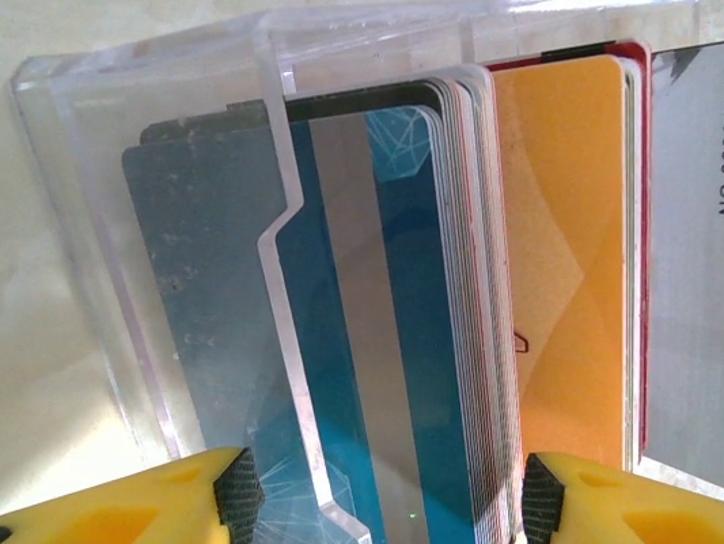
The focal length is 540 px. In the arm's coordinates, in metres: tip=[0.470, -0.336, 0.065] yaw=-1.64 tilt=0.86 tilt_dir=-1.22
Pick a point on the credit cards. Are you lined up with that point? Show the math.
Credit cards: at (409, 331)
Where the gripper would land, going straight down: (390, 475)
Gap right in the picture ≈ -0.005 m (measured parallel to the ground, though from here the point appears right of the landing spot)
Gap up in the picture ≈ 0.028 m
Picture right, in the arm's axes = (cos(yaw), sin(yaw)) = (cos(-1.64), sin(-1.64)) = (-0.069, -0.998)
Picture up, in the arm's axes = (-sin(yaw), cos(yaw)) = (0.998, -0.069)
Move = gap right × picture right + gap up × picture up = -0.005 × (-0.069, -0.998) + 0.028 × (0.998, -0.069) = (0.028, 0.003) m
Goal = tip + move = (0.470, -0.336) + (0.028, 0.003) = (0.498, -0.333) m
Distance to move = √(0.028² + 0.003²) = 0.028 m
Lined up (within 0.02 m)? 0.028 ≥ 0.02, so no
